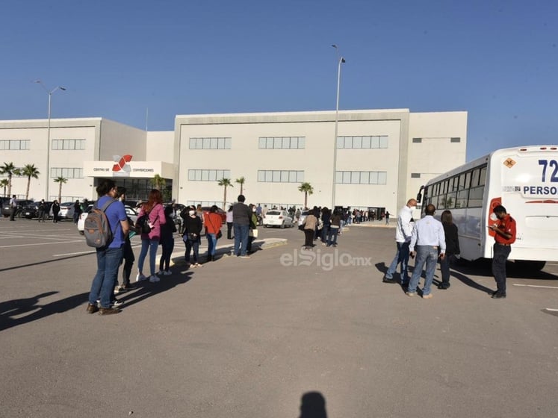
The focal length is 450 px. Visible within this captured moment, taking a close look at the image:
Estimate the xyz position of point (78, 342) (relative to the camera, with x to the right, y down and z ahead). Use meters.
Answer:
(-2.32, 1.55, 5.25)

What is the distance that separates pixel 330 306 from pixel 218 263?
5.87 meters

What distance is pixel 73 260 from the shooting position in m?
12.2

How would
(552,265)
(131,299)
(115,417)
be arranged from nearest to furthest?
(115,417)
(131,299)
(552,265)

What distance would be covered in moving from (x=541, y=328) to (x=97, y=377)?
19.6 feet

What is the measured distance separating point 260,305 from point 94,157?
6837 cm

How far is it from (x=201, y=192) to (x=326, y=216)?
49.5m

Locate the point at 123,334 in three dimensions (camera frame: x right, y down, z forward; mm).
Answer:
(-1944, 1566, 5672)

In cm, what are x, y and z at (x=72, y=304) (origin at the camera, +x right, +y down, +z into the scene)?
(-323, 151, 711)

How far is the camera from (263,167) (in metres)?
64.8

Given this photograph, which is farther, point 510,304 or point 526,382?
point 510,304

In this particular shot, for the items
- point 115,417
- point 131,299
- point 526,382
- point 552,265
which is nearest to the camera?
point 115,417

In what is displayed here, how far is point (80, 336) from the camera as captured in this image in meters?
5.51

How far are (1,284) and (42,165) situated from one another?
7096cm

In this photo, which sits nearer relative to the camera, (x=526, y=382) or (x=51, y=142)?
(x=526, y=382)

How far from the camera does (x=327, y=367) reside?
15.3ft

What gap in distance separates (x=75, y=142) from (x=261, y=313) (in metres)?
72.1

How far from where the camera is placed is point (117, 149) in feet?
238

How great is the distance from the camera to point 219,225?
12.8 m

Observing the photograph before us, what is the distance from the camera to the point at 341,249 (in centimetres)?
1851

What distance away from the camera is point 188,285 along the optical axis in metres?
9.27

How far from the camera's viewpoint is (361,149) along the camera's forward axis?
200 feet

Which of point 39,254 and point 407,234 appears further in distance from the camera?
point 39,254
